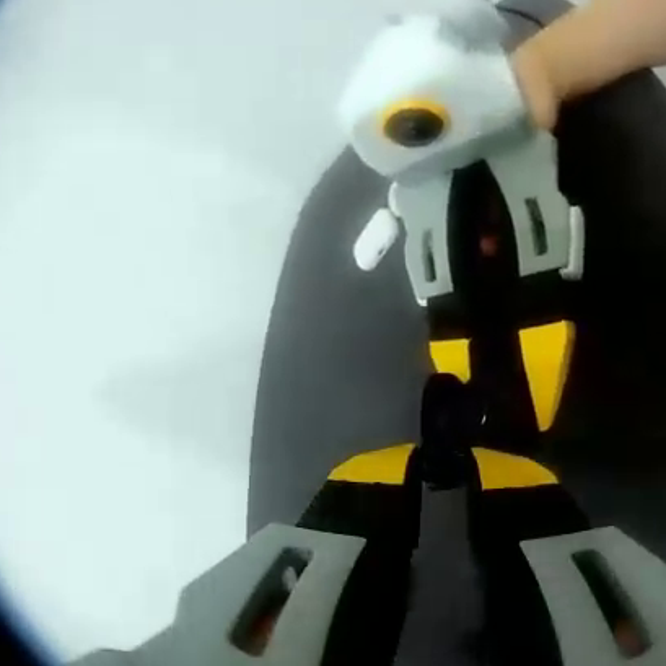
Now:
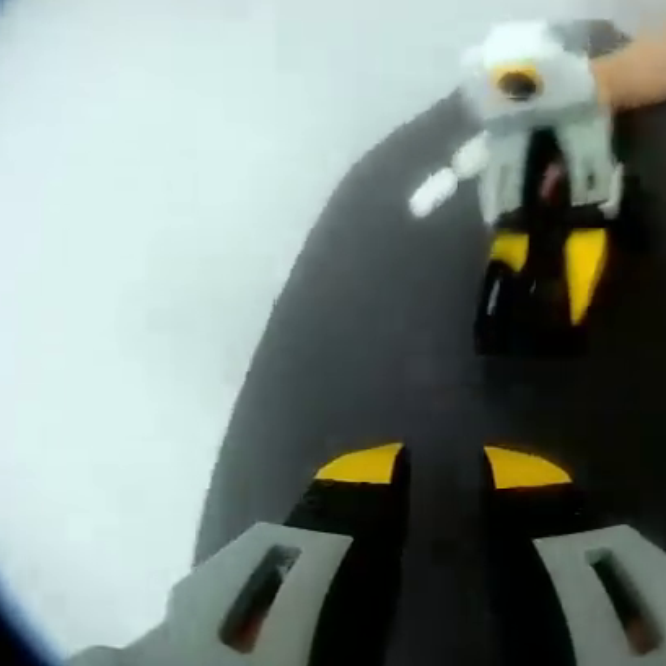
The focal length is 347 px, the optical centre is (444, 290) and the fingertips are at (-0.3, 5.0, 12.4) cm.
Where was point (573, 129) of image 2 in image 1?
[506, 160]
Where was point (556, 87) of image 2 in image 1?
[466, 115]
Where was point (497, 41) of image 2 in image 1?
[377, 68]
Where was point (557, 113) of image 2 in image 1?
[478, 145]
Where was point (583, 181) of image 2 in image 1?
[530, 234]
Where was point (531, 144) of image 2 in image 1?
[455, 189]
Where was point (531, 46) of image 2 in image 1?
[422, 65]
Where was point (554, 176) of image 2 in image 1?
[495, 221]
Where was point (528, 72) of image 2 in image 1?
[424, 105]
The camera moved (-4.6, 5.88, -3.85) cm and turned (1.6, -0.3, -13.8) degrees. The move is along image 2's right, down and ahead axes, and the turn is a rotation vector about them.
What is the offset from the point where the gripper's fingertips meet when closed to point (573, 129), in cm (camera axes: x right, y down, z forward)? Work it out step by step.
Match in image 1: (506, 160)
Lens distortion: too large to triangulate
Depth ≈ 19.6 cm
Right of the camera ≈ 8.4 cm
Down from the camera ≈ -10.4 cm
Offset = (right, down, depth) − fingertips = (8.4, -10.4, 19.6) − (-0.3, 5.0, 12.4) = (8.7, -15.4, 7.2) cm
Would closing now pinch that exact spot? no
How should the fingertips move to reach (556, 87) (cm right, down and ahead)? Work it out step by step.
Match in image 1: (466, 115)
Lens distortion: too large to triangulate
Depth ≈ 17.3 cm
Right of the camera ≈ 6.7 cm
Down from the camera ≈ -12.1 cm
Offset = (right, down, depth) − fingertips = (6.7, -12.1, 17.3) − (-0.3, 5.0, 12.4) = (7.0, -17.1, 4.9) cm
Would closing now pinch that exact spot? no
